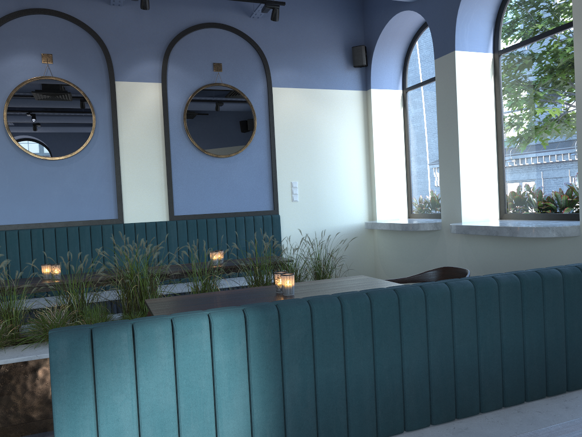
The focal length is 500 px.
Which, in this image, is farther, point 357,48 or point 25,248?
point 357,48

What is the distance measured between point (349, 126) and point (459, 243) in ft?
7.26

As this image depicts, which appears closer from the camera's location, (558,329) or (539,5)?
(558,329)

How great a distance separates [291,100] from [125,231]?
249 cm

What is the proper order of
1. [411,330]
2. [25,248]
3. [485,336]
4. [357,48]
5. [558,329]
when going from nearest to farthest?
[411,330]
[485,336]
[558,329]
[25,248]
[357,48]

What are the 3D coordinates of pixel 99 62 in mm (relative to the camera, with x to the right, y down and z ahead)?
(-2033, -1658, 5357)

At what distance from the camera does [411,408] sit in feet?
5.76

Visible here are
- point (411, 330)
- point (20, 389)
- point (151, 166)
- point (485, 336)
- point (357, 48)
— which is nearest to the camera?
point (411, 330)

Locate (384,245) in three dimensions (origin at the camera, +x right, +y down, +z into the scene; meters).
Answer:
(1.18, 0.34, 6.34)

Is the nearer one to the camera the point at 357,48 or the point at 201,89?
the point at 201,89

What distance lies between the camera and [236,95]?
5889 mm

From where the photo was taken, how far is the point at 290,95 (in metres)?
6.15

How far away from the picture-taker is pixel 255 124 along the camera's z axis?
5.96 meters

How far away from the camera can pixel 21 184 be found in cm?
510

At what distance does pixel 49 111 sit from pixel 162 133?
114 cm

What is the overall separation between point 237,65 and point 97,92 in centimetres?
160

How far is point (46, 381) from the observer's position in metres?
2.96

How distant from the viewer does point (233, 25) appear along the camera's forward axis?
5.88 meters

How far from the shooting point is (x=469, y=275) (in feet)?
10.3

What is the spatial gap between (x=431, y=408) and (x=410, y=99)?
5283 mm

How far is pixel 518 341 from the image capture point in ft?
6.33

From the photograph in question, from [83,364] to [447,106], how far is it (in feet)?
14.9

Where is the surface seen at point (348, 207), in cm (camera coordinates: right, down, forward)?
(74, -13, 645)
